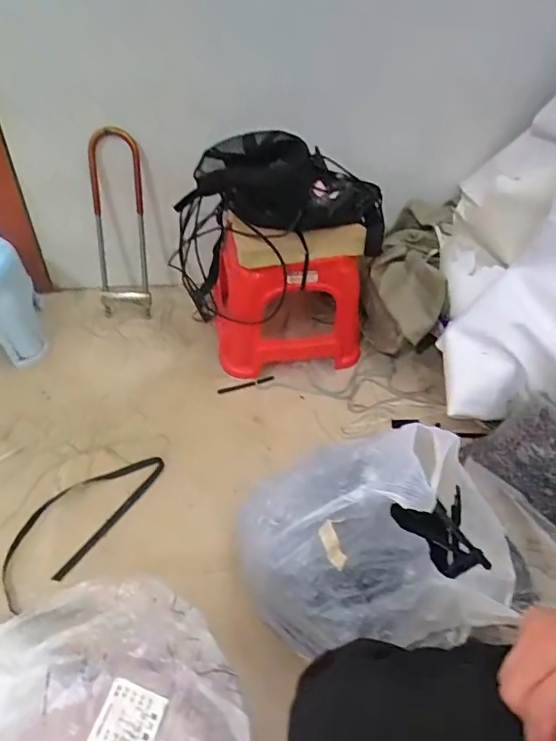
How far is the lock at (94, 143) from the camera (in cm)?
106.5
